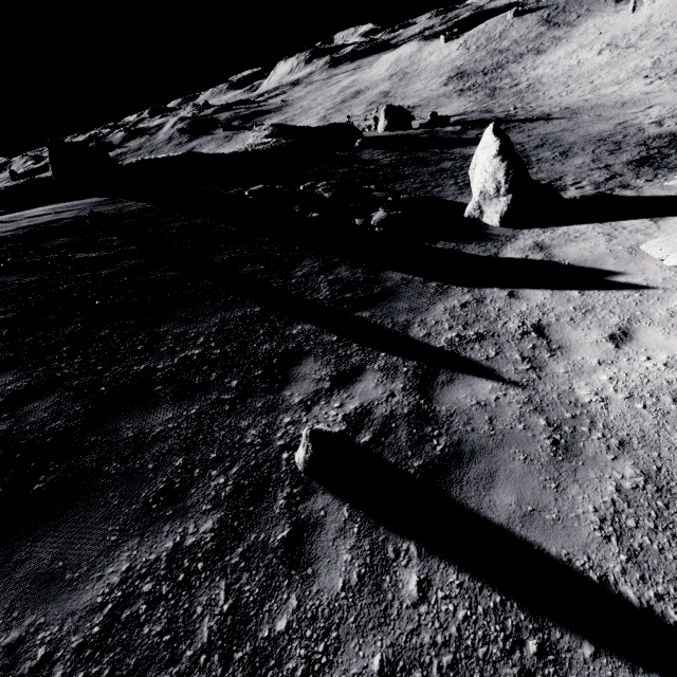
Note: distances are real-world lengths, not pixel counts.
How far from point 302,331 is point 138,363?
102 inches

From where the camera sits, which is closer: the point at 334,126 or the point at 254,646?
the point at 254,646

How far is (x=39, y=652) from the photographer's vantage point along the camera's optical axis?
2459 millimetres

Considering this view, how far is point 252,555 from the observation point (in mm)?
3006

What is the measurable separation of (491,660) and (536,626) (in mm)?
433

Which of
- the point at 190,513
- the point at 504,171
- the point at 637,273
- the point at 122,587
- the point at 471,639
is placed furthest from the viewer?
the point at 504,171

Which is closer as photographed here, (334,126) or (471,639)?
(471,639)

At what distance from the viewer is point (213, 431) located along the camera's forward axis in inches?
163

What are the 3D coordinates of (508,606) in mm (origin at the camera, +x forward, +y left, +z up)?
(2594, -1301, -2055)

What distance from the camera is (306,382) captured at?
4.91m

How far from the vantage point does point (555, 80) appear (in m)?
53.1

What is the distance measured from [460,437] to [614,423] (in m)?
1.77

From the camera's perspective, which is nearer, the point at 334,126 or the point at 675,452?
the point at 675,452

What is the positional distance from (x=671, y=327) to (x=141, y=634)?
23.5 feet

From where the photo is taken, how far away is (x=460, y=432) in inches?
157

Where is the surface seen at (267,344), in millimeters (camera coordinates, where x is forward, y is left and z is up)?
(5672, 1196, -97)

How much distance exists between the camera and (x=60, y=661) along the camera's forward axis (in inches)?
95.2

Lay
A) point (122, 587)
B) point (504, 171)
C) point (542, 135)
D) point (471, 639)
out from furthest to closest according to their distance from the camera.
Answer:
point (542, 135)
point (504, 171)
point (122, 587)
point (471, 639)

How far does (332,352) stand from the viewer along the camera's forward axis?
5488 mm

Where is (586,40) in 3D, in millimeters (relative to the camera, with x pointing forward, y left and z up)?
(65688, -48137, 57784)

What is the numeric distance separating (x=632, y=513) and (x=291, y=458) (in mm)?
3304

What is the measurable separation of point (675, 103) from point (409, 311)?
110ft

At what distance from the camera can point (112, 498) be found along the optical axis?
3.41 metres
